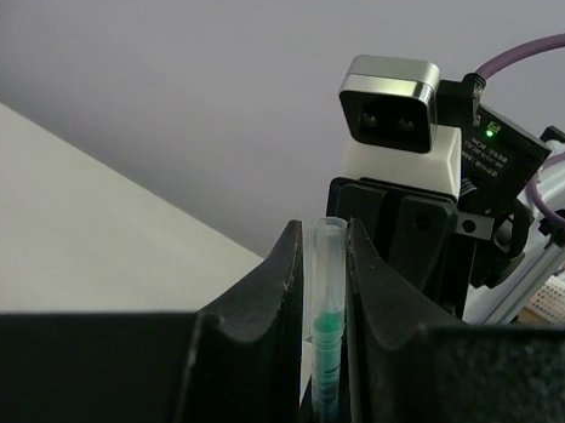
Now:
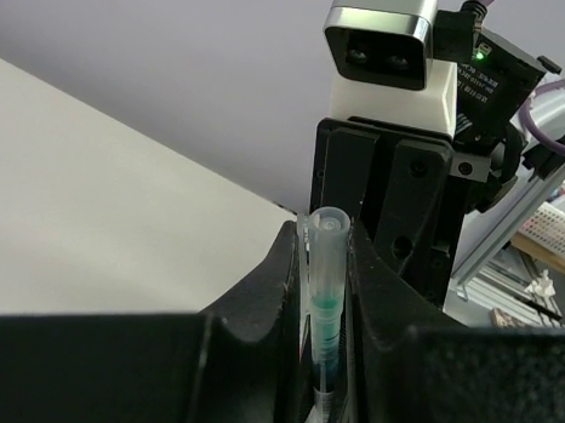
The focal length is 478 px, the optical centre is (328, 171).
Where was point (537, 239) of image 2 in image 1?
[544, 314]
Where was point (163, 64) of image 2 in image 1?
[178, 127]
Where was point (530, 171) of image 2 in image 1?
[546, 237]
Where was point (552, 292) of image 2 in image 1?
hidden
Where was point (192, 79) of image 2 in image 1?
[205, 142]
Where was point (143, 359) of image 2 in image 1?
on the gripper
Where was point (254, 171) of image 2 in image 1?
[260, 235]
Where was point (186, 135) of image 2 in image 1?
[195, 196]
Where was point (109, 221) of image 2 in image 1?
[117, 278]
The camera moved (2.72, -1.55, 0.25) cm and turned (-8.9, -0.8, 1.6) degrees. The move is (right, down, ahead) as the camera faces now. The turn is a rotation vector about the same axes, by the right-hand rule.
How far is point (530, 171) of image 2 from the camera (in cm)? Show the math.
Same point in image 1: (546, 237)
Lens distortion: small
With the camera's turn undone = (546, 237) rotated by (8.9, 0.8, -1.6) degrees = (553, 156)
Parallax in x = 553 − 530 = 23 px
Pixels from centre = 553 − 328 = 225 px
Depth = (focal length × move right − pixels from centre × move ahead) ÷ parallax = (478 × 2.72 − 225 × 0.25) ÷ 23 = (1300.16 − 56.25) ÷ 23 = 1243.91 ÷ 23 = 54.1 cm
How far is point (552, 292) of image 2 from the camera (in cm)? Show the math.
Same point in image 1: hidden, so can't triangulate
Depth ≈ 109.5 cm
